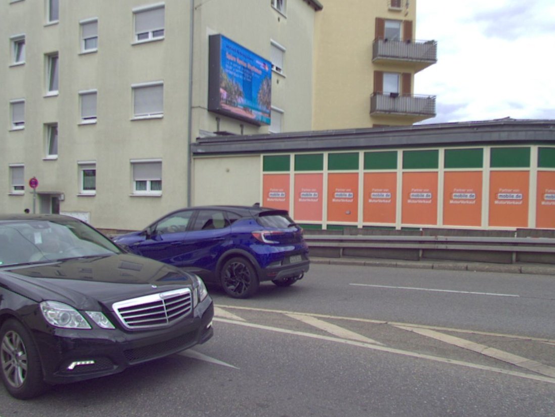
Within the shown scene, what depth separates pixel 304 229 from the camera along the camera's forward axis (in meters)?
7.94

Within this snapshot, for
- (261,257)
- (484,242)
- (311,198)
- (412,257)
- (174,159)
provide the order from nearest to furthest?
(261,257) < (484,242) < (412,257) < (311,198) < (174,159)

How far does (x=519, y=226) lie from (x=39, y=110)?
19.6 meters

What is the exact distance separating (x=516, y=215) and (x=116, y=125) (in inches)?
579

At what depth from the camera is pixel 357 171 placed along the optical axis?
15.6 meters

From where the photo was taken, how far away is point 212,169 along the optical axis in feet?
59.3

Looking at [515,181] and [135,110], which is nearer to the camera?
[515,181]

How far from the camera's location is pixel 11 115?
2321cm

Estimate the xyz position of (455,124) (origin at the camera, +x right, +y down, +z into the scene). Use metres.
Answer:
(4.98, -2.28, 14.36)

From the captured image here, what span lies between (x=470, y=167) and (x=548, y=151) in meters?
1.96

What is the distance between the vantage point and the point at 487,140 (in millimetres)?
13916

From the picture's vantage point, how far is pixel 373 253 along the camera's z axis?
13.4 meters

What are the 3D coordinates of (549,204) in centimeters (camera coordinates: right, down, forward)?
(723, -10, 1373)

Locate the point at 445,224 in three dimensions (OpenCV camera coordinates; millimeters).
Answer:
(4733, 455, 14444)

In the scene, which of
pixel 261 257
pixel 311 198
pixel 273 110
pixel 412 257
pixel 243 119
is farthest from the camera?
pixel 273 110

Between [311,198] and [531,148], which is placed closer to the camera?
[531,148]

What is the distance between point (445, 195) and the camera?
1445 centimetres

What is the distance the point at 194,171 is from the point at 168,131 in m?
1.91

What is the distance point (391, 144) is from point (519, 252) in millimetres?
4763

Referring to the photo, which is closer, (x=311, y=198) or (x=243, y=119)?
(x=311, y=198)

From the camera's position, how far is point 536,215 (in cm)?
1367

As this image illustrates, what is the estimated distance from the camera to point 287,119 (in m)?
24.9

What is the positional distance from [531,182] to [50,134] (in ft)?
63.0
